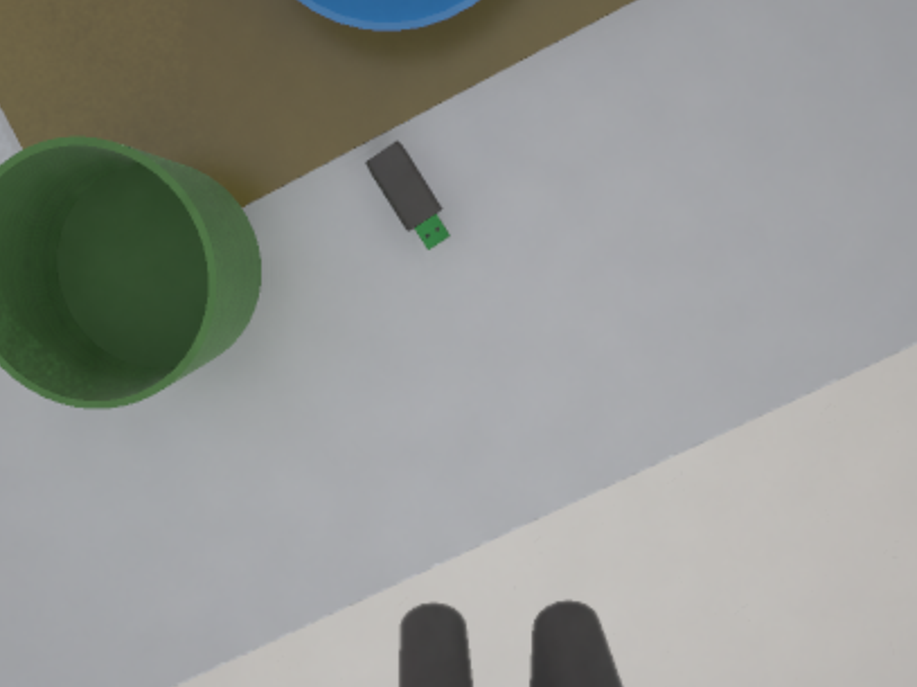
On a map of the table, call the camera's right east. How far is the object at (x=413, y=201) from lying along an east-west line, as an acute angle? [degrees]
58
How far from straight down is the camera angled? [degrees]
8
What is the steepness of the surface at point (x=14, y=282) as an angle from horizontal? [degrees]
88
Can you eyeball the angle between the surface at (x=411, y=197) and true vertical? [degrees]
90
